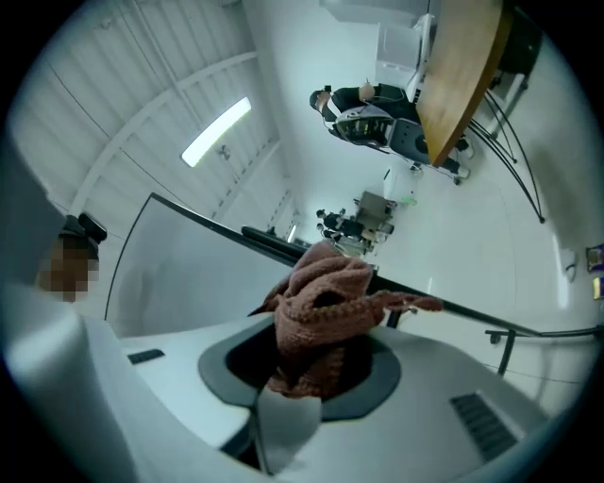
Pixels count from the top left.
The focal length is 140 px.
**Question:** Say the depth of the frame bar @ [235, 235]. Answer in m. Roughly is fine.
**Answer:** about 0.28m

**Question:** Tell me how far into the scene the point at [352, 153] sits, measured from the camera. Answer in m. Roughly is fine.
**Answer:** about 2.19m

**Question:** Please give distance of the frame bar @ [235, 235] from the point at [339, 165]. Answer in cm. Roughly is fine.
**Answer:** about 287cm

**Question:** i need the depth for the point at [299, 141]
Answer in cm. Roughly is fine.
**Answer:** about 243cm

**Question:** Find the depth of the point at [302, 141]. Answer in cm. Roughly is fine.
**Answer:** about 241cm

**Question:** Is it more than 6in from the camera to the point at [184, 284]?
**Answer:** yep

